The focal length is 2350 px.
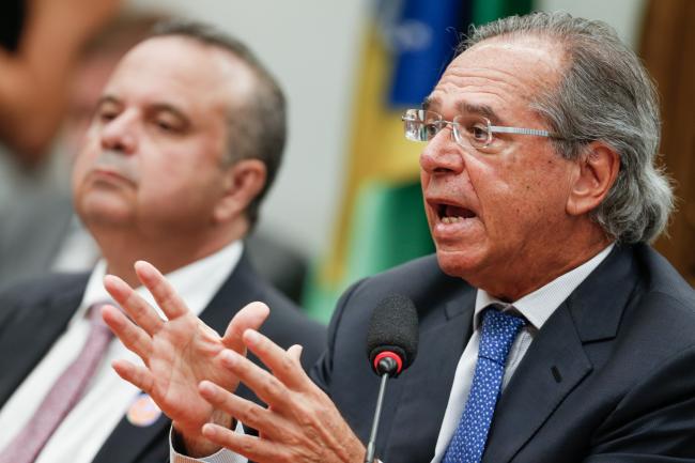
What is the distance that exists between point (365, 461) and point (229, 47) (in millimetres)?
3167

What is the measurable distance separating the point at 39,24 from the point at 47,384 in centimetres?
689

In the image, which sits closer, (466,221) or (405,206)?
(466,221)

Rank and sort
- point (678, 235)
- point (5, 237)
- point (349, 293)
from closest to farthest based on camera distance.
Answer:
point (349, 293)
point (678, 235)
point (5, 237)

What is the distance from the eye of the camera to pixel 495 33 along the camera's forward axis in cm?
554

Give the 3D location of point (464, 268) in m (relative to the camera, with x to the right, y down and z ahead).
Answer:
(0.26, 0.08, 5.16)

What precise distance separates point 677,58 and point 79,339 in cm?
301

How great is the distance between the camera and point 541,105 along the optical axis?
5.14 metres

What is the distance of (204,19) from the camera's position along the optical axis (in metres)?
12.5

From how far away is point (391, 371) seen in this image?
4.54 metres

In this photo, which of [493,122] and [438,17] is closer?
[493,122]

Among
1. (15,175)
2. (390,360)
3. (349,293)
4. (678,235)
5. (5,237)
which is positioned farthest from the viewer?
(15,175)

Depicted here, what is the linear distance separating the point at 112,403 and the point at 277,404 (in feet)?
6.03

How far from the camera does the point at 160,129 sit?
22.6 ft

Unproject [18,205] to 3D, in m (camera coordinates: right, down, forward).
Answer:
(-1.52, -0.12, 10.88)

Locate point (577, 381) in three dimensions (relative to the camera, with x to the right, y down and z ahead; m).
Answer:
(0.48, 0.31, 4.89)

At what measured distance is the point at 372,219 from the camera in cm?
1164

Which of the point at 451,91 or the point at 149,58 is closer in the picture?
the point at 451,91

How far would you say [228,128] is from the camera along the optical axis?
7059 millimetres

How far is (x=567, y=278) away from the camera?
5.26m

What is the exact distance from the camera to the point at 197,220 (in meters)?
6.92

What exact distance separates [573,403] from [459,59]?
1012 mm

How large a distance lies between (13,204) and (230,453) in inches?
244
